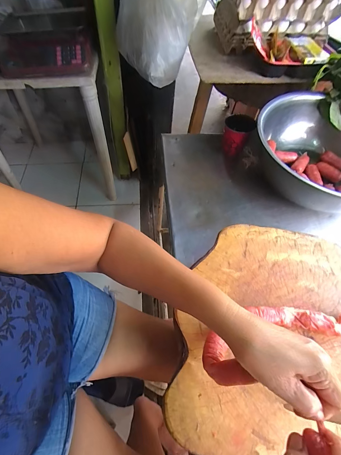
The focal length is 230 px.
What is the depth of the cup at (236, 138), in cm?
65.3
